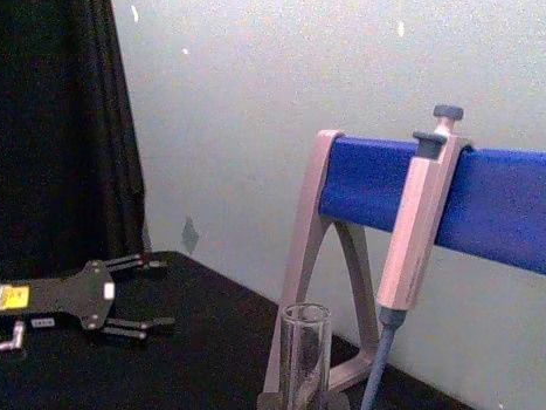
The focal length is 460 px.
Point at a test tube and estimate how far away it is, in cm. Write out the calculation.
Location: (298, 395)
Endpoints: (280, 401), (326, 402)
Size in the image = sqrt((326 - 280)^2 + (402 - 401)^2) = 46 px
Real size ≈ 1.4 cm
Distance = focal length * real size / size in the image = 460 * 1.4 / 46 = 14.0 cm
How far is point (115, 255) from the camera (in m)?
1.044
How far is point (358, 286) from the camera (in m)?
0.482
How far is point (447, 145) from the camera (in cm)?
28.7
